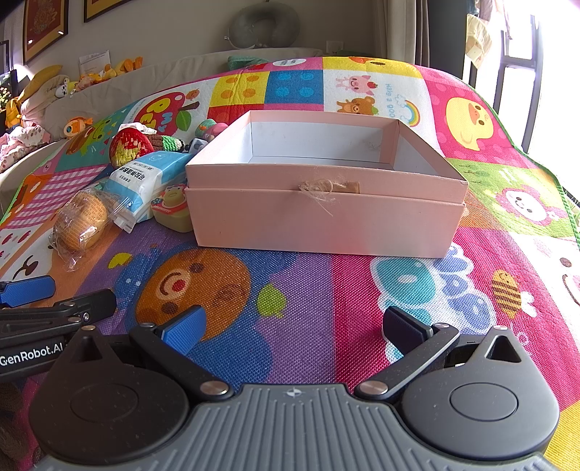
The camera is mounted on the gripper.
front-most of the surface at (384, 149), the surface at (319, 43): The surface at (384, 149).
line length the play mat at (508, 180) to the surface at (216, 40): 133.3 cm.
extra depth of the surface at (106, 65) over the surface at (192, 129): 63.2 cm.
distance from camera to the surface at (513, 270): 18.0 cm.
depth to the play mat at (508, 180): 32.0 cm.
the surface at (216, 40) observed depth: 99.4 cm.
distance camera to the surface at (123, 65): 100.9 cm.
